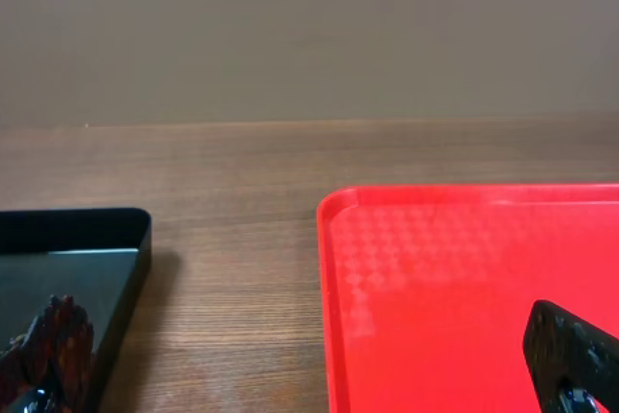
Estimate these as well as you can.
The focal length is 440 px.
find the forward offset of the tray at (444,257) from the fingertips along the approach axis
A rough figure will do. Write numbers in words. twenty-three centimetres
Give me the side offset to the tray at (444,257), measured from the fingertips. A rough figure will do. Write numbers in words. right: eleven centimetres
